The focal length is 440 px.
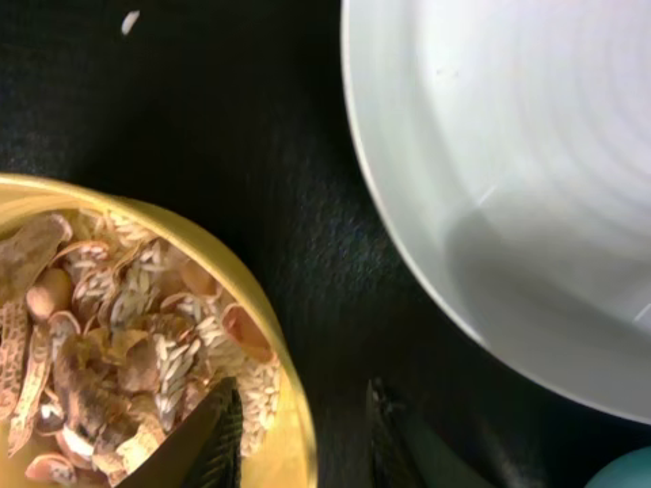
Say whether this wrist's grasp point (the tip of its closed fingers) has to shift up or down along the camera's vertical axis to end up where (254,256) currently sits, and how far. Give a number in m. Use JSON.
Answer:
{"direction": "up", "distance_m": 0.030}

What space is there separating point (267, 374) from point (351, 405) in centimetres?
3.2

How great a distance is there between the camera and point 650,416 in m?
0.108

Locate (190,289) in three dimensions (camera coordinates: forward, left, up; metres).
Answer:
(0.119, 0.037, -0.012)

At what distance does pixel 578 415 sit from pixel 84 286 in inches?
5.85

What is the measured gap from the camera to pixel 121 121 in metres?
0.119

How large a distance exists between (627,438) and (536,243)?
0.071 metres

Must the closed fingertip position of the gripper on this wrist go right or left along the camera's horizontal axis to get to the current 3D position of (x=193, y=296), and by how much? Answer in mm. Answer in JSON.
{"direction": "left", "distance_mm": 31}

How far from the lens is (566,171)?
0.380 ft

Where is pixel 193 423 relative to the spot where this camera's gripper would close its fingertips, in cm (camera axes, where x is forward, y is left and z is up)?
(-2.5, 1.7, 0.5)

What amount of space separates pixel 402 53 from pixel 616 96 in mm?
55

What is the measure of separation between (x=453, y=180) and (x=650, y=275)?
0.059 metres

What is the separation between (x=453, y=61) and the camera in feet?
0.363

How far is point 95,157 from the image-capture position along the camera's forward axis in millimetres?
122

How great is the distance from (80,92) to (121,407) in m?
0.085

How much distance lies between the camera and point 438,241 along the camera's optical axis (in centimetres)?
11.4

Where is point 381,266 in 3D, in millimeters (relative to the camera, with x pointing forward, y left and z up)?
(126, -16, -6)

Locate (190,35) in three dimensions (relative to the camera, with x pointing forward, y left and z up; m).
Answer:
(0.113, 0.035, 0.055)

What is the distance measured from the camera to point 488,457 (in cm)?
14.0

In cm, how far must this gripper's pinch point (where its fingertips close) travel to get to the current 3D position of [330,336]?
3.8

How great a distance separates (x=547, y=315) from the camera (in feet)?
0.390

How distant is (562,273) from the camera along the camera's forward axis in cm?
12.1
